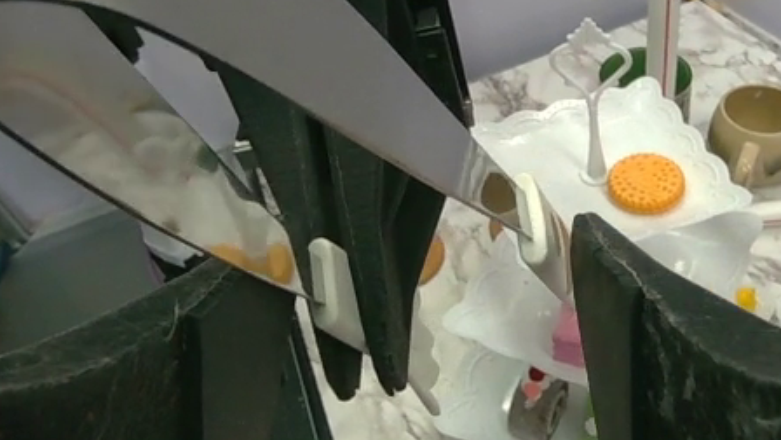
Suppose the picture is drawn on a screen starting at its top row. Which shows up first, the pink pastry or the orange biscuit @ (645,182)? The orange biscuit
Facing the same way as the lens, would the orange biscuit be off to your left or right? Right
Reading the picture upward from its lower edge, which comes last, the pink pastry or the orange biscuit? The orange biscuit
